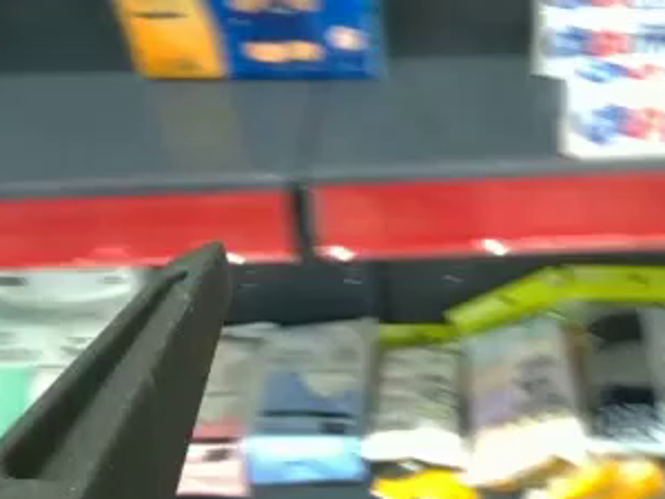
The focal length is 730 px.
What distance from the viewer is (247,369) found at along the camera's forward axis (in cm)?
80.9

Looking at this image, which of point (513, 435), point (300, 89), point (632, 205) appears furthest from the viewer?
point (513, 435)

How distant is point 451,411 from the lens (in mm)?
729

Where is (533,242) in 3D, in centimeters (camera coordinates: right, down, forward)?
(10.9, -0.4, 38.7)

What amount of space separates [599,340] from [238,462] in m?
0.379

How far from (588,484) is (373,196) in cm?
39.5

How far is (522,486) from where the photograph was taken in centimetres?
67.3

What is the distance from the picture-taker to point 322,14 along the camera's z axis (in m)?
0.462

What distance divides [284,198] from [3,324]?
1.661ft

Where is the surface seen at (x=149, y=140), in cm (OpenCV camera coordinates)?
(-10.6, -6.3, 45.5)

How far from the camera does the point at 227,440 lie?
74.0 cm

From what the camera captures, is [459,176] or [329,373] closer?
[459,176]

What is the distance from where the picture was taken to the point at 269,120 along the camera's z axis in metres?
0.455

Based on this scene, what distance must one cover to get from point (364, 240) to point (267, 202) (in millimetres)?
56

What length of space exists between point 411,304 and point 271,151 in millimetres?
476

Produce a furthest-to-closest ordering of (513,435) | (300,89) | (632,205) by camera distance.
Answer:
(513,435), (300,89), (632,205)

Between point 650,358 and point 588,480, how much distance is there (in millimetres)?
133

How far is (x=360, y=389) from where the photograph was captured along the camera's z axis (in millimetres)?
761

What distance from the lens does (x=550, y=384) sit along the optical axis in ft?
2.242

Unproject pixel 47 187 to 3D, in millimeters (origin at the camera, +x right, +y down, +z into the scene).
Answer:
(-153, -33, 428)

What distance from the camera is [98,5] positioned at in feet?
2.167

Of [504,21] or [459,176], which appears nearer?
[459,176]

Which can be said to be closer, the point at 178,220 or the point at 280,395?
the point at 178,220
